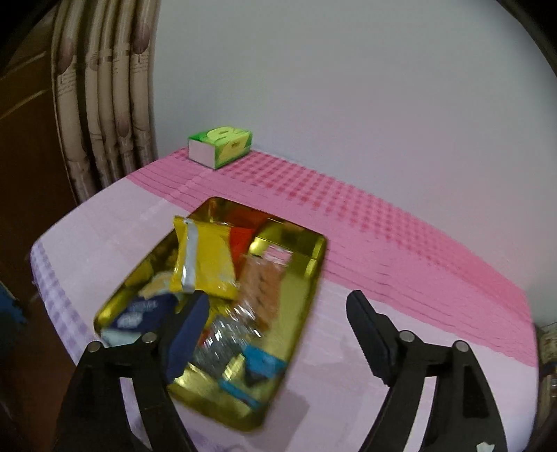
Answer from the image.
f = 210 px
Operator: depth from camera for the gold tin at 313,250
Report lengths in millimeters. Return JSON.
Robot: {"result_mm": 289}
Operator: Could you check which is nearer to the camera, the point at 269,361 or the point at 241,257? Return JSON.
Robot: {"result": "point at 269,361"}
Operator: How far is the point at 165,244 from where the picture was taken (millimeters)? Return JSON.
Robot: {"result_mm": 226}
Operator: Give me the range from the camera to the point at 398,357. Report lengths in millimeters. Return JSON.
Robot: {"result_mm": 60}
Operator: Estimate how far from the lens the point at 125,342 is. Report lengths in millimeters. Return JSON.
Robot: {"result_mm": 114}
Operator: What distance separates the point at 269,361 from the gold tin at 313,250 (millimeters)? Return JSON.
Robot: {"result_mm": 161}
